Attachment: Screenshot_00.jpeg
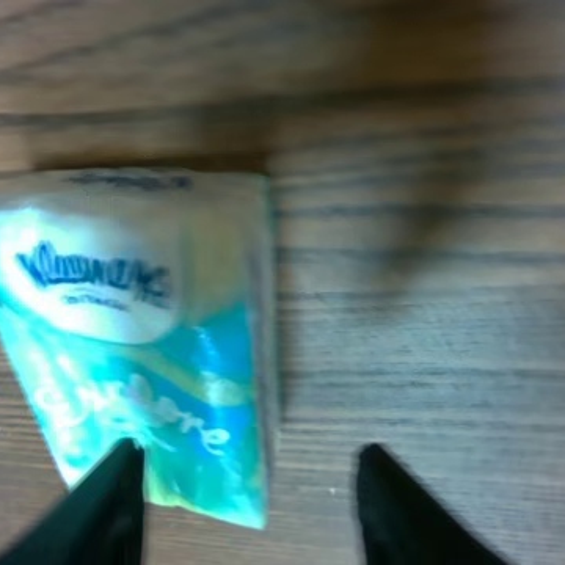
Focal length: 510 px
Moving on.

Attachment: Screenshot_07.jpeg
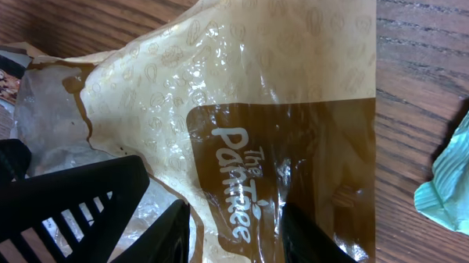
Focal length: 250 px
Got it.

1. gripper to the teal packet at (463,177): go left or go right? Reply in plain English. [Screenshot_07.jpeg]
Right, judging by the image.
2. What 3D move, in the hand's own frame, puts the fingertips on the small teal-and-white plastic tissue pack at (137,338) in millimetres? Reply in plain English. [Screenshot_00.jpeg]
Head 23 millimetres to the left, 23 millimetres up and 8 millimetres forward.
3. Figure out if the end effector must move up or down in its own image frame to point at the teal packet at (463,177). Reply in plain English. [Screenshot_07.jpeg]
Shift up, then it points at the teal packet at (463,177).
